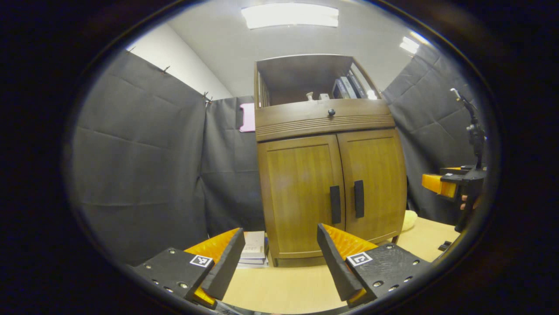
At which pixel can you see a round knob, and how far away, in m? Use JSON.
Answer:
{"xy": [332, 112], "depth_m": 0.453}

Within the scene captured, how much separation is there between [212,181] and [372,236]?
1.118m

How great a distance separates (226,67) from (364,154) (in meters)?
2.846

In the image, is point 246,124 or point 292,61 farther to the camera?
point 246,124

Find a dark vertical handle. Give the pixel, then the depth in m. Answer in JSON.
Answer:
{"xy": [335, 204], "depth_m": 0.388}

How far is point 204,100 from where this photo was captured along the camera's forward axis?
1.247 m

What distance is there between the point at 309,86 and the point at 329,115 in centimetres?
62.6

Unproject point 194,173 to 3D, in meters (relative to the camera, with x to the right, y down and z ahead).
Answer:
(-0.657, 0.113, 0.958)

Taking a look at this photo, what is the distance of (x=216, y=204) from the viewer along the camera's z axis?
978 mm

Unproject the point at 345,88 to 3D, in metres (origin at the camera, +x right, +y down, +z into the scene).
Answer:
(0.386, -0.469, 0.636)

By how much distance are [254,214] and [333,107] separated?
0.983 metres

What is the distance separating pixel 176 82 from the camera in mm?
826

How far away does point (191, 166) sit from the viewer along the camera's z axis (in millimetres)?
944

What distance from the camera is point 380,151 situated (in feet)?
1.371

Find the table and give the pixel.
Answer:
[283,284]

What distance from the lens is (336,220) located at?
1.243 ft

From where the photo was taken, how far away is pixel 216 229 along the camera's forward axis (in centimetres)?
92.9

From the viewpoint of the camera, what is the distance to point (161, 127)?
71.4 cm

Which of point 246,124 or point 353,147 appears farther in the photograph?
point 246,124

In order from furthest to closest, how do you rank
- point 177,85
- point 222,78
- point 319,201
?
point 222,78, point 177,85, point 319,201

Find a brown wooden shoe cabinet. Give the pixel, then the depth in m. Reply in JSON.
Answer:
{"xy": [327, 131], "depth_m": 0.461}
